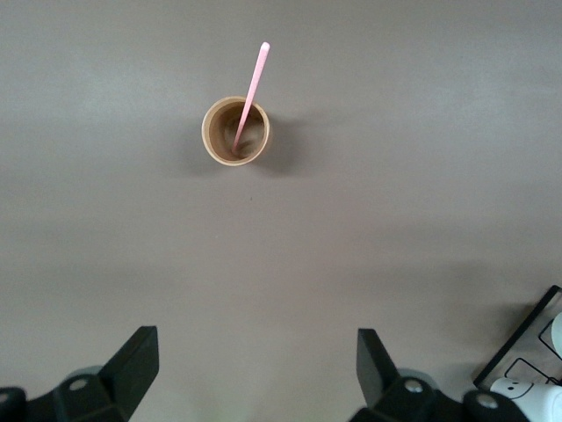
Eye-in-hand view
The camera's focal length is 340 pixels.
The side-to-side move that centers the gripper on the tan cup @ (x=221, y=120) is 7 centimetres to the left.
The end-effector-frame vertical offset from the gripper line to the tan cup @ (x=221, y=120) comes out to 15 centimetres up.
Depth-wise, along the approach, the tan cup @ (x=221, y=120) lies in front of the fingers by 31 centimetres.
